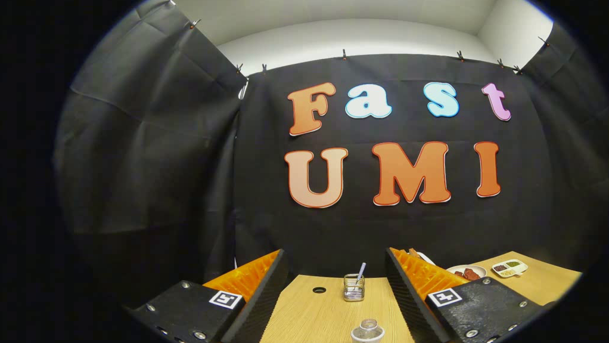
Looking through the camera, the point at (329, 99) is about 95.2 centimeters away.
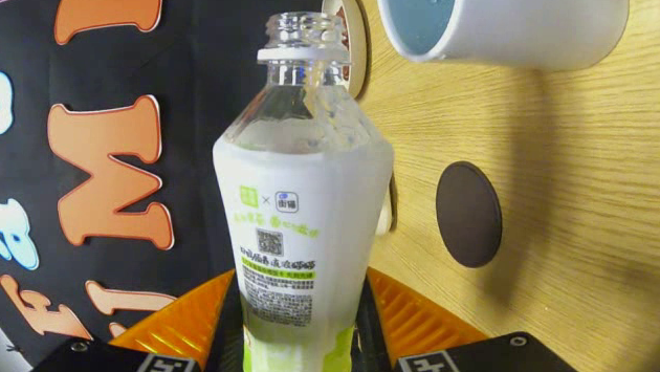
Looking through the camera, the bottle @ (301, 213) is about 9.5 centimeters away.
